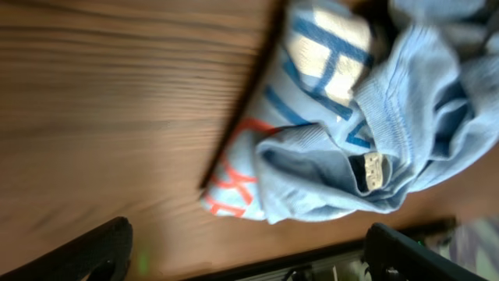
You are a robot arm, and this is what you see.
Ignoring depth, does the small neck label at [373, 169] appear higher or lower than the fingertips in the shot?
Higher

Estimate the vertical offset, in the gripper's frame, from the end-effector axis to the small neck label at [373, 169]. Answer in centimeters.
Down by 2.5 centimeters

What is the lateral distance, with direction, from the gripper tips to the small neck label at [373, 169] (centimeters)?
Right by 8.8 centimeters

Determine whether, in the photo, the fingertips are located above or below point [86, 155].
Below

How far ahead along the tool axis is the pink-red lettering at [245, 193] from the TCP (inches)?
4.0 inches

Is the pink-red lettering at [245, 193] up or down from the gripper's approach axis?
Down

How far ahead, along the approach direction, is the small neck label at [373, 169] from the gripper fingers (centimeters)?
8.2 centimeters

